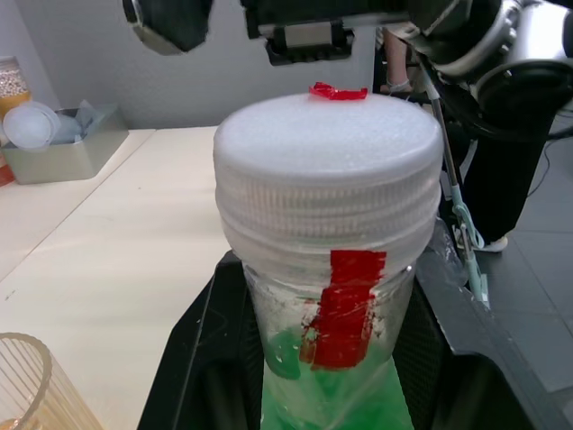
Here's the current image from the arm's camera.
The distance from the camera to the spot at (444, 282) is 65 mm.
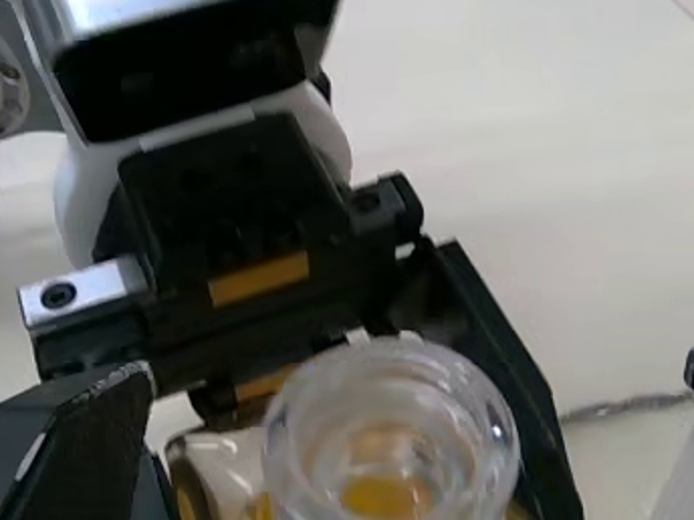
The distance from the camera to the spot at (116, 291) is 132 mm.
